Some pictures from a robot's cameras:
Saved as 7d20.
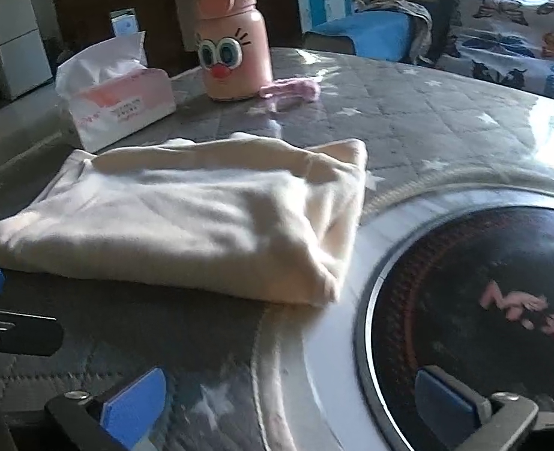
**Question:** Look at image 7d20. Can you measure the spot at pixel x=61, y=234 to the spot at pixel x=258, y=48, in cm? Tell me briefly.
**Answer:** It comes to 32.2 centimetres.

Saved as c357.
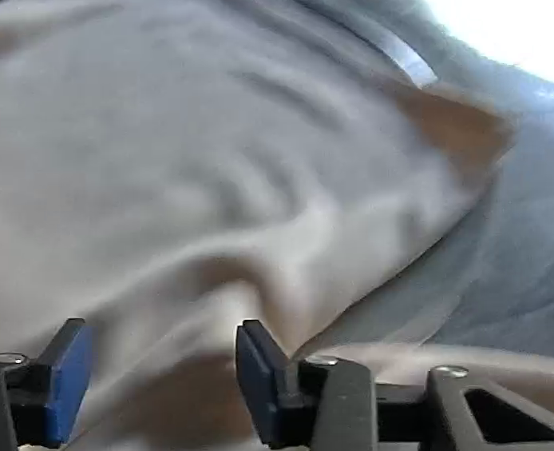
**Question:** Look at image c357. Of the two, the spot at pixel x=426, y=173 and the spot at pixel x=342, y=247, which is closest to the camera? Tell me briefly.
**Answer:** The spot at pixel x=342, y=247 sits closer.

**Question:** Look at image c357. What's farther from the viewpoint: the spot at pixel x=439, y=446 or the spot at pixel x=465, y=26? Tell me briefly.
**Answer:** The spot at pixel x=465, y=26.

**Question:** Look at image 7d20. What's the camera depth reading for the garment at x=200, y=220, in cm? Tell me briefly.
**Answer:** The depth is 26.9 centimetres.

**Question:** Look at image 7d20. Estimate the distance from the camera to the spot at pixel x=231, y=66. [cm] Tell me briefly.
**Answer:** Close to 48.0 centimetres.

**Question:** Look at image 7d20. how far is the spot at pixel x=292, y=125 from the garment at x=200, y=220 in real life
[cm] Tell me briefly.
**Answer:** About 19.6 centimetres, straight-line.

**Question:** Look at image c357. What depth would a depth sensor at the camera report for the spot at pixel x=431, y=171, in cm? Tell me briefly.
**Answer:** It's about 28.4 centimetres away.

